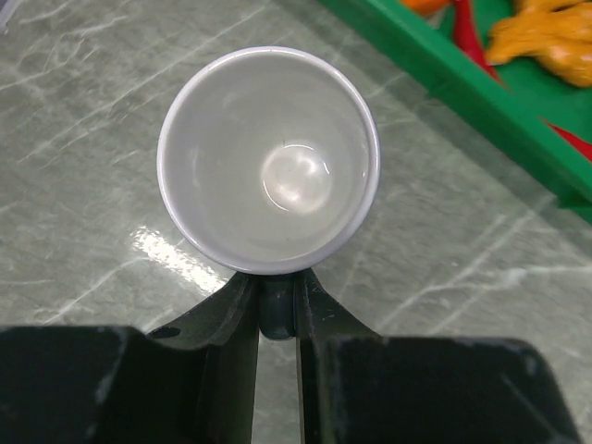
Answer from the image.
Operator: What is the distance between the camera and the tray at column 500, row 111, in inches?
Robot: 7.9
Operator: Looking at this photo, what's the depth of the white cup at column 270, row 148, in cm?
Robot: 13.0
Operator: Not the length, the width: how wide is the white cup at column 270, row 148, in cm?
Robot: 6.4
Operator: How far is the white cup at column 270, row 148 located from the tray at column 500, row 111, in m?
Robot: 0.147
